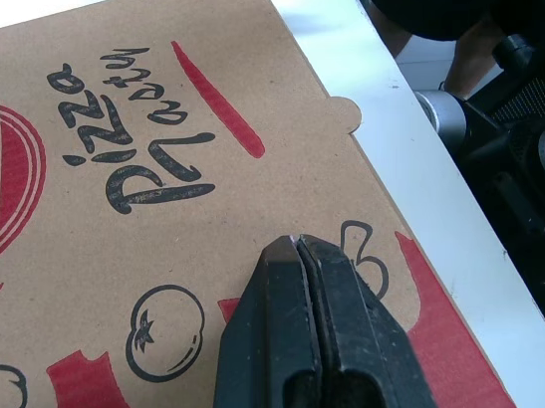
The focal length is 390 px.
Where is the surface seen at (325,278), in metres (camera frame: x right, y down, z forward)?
(0.010, 0.013, 0.072)

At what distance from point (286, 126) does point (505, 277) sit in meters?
0.179

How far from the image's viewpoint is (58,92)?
0.131 m

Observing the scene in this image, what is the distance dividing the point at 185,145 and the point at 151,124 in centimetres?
1.4

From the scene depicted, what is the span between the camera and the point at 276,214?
108 millimetres

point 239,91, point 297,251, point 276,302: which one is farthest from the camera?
point 239,91

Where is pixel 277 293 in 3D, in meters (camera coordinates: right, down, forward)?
(0.001, 0.016, 0.069)

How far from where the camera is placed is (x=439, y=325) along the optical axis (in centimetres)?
9.4

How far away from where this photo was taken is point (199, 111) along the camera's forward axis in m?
0.126

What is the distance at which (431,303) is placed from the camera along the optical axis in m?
0.097

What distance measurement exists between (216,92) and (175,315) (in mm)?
72

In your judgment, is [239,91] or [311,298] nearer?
[311,298]

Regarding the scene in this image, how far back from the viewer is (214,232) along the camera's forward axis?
0.106m

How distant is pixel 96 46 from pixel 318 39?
191 mm

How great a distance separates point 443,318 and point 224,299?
5.3 cm

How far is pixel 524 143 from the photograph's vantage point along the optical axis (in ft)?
1.055

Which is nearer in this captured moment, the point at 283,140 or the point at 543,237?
the point at 283,140

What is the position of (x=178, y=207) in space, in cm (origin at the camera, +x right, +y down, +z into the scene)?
(-2.6, 0.1, 11.0)

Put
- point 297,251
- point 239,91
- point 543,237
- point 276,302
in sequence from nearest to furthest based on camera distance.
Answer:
point 276,302 < point 297,251 < point 239,91 < point 543,237

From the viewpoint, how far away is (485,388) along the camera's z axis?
8.8 cm

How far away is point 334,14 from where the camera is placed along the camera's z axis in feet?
1.010

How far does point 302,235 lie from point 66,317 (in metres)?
0.063
